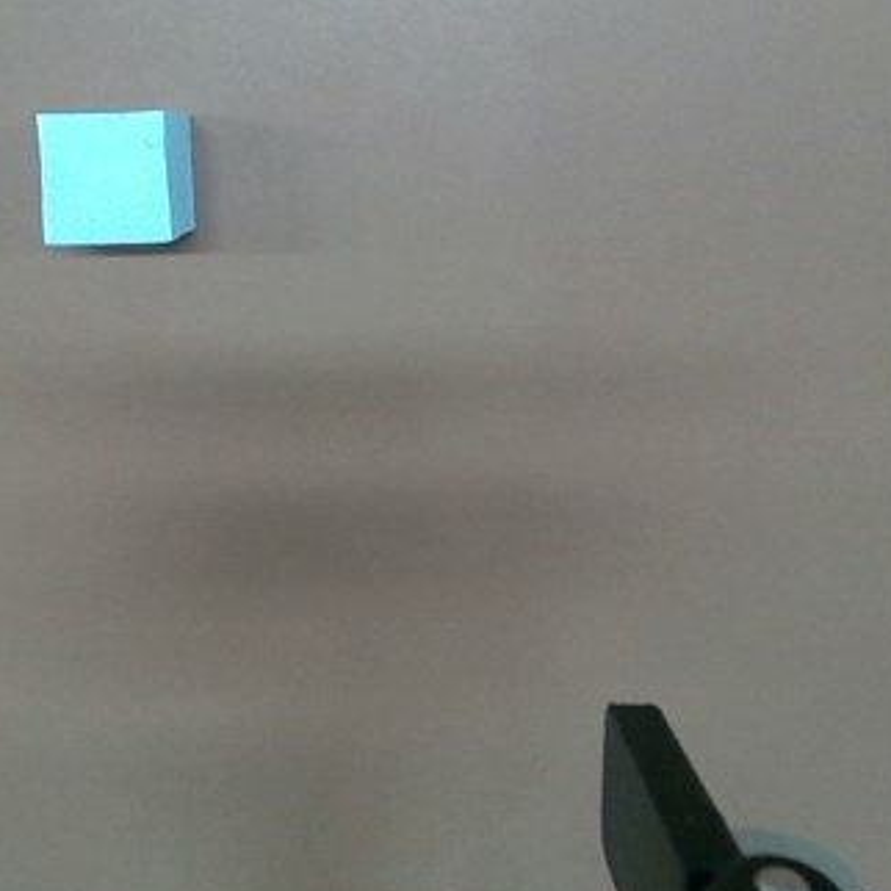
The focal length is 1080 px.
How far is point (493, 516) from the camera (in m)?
0.57
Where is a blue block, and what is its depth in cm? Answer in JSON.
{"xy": [114, 167], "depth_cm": 49.0}
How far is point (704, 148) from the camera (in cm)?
53.1
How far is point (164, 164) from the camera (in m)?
0.49
